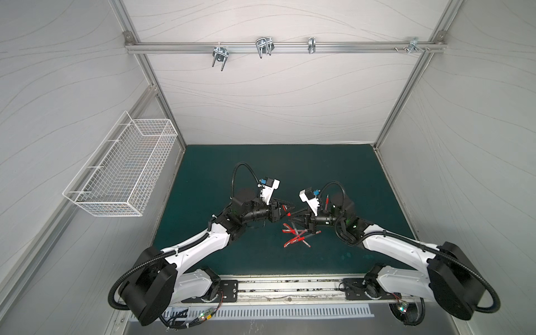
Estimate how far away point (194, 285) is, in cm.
56.5
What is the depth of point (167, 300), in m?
0.436
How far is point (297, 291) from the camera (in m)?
0.767
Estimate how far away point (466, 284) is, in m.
0.431
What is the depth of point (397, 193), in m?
1.088
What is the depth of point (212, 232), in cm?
56.3
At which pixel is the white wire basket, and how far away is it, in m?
(118, 179), 0.690 m
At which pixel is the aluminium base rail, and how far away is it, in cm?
(258, 291), 76.3 cm
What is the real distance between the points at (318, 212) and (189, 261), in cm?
42.3
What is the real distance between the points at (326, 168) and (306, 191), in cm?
49.5
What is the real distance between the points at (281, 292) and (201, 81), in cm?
95.2
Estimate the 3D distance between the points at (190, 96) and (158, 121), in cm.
29.6
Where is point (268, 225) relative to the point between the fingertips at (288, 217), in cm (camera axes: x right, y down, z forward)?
-7.1, 1.7, -4.1
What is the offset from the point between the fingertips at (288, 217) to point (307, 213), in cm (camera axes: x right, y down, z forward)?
6.4, -2.7, -4.8
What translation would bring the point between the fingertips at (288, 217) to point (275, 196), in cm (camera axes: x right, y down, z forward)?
-4.9, -8.6, -5.5
